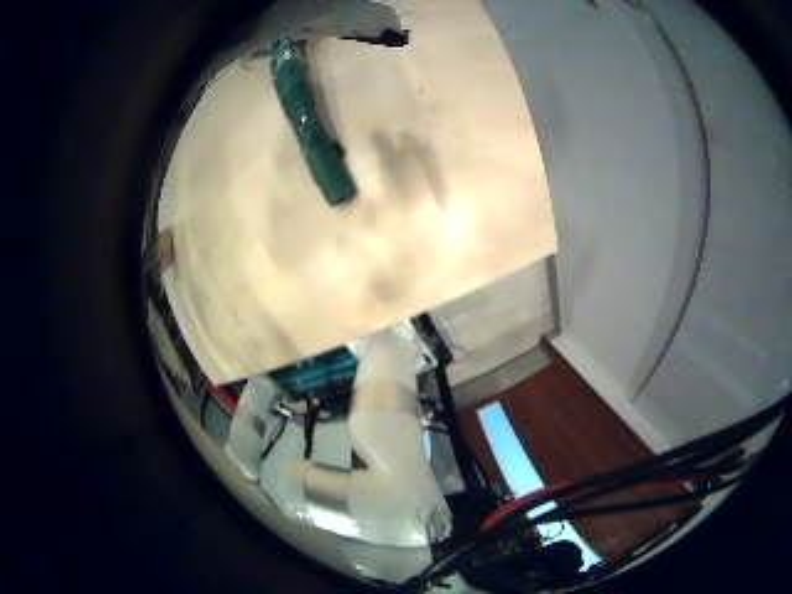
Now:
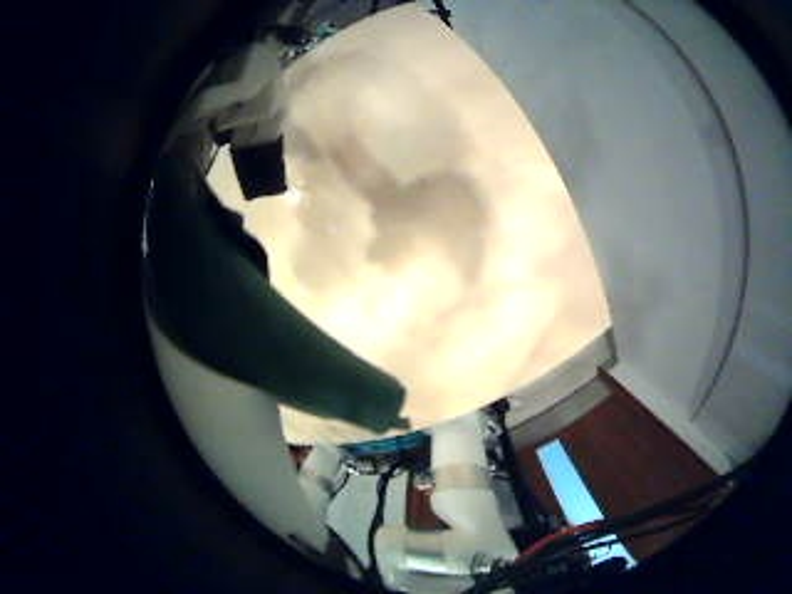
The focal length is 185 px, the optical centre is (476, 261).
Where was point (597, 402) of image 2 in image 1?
[538, 369]
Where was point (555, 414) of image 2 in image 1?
[496, 376]
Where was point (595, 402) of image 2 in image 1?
[536, 369]
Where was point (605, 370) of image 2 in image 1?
[547, 339]
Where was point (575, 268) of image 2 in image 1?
[526, 181]
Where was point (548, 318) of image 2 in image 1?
[493, 223]
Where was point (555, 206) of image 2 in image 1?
[515, 121]
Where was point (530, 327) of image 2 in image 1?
[475, 228]
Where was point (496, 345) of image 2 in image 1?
[437, 239]
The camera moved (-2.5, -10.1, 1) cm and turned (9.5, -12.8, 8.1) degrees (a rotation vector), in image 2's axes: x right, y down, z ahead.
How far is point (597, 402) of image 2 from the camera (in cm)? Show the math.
Match in image 1: (538, 369)
Lens distortion: too large to triangulate
Estimated depth ≈ 114.5 cm
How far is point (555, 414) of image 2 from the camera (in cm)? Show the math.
Match in image 1: (496, 376)
Lens distortion: too large to triangulate
Estimated depth ≈ 125.9 cm
